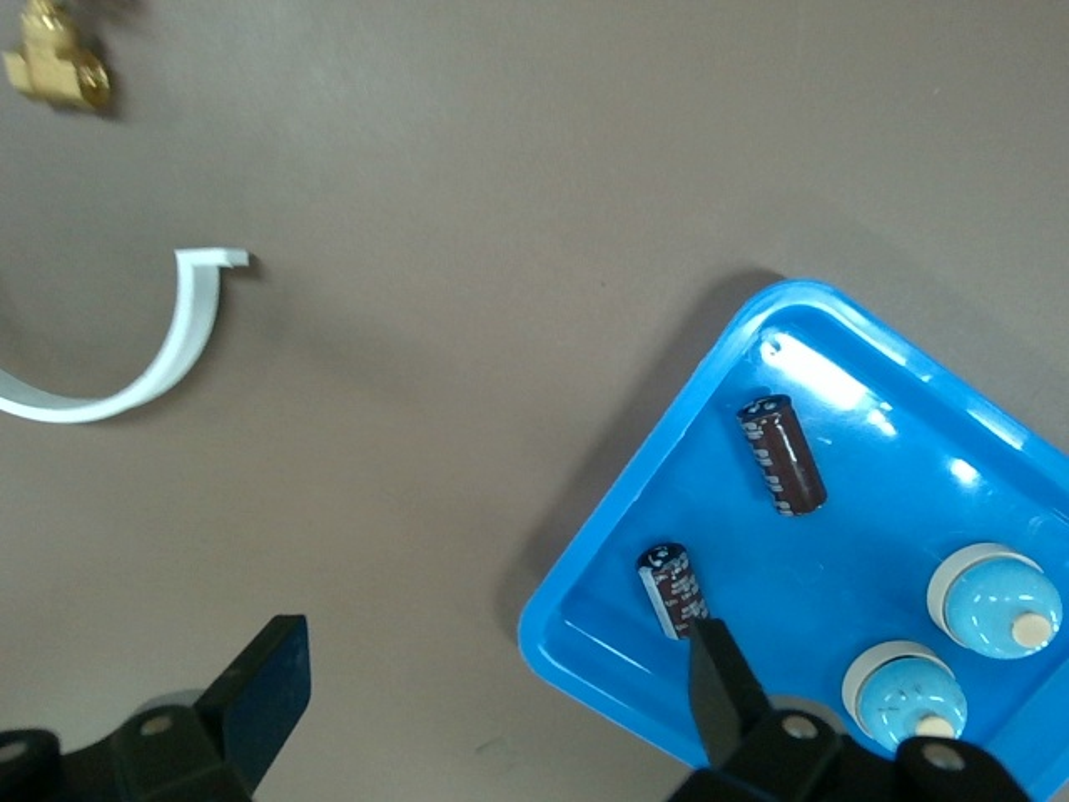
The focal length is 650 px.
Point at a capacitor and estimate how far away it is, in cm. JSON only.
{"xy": [770, 425], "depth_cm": 33.7}
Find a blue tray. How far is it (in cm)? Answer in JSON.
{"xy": [929, 472], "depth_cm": 37.2}
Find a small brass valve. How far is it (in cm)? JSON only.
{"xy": [54, 71], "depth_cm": 30.8}
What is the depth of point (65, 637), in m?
0.397
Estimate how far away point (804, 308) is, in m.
0.326
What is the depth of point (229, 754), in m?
0.114
